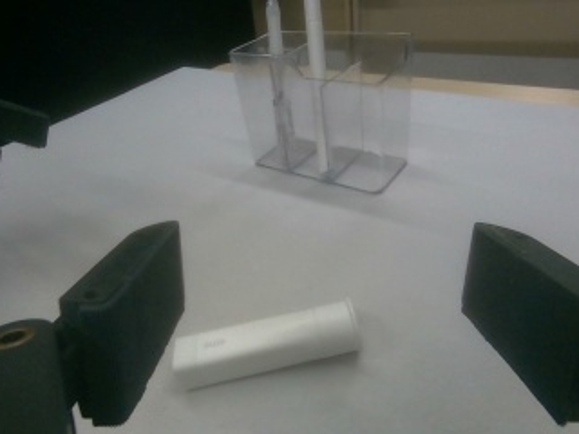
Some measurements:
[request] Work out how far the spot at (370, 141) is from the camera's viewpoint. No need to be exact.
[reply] 11 in.
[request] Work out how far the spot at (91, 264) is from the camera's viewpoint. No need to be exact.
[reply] 11 in.
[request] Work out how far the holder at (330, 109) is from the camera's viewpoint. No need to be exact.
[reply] 11 in.
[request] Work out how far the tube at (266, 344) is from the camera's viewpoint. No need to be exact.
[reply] 7 in.
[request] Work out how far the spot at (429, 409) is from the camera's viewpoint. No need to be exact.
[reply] 7 in.
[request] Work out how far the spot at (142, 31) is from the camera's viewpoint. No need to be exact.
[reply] 47 in.
